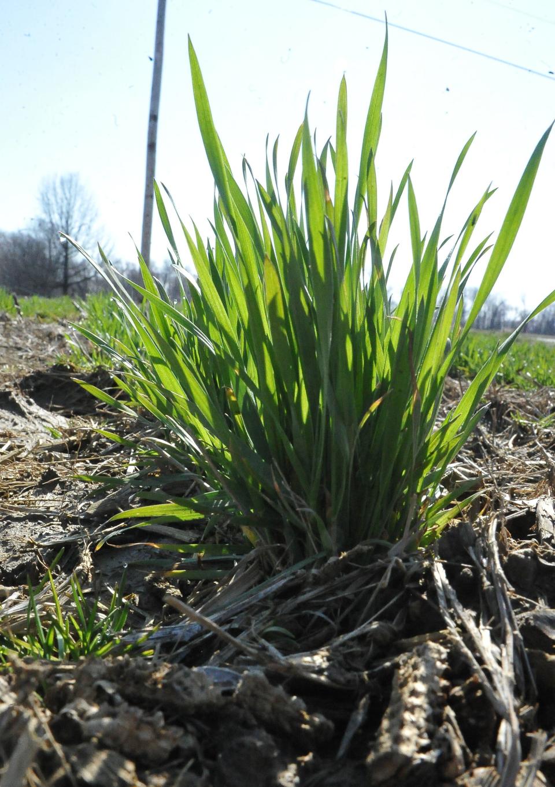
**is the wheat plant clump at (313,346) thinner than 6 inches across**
nope

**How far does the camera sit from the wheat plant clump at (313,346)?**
17.7 inches

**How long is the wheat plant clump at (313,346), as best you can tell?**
12.5 inches

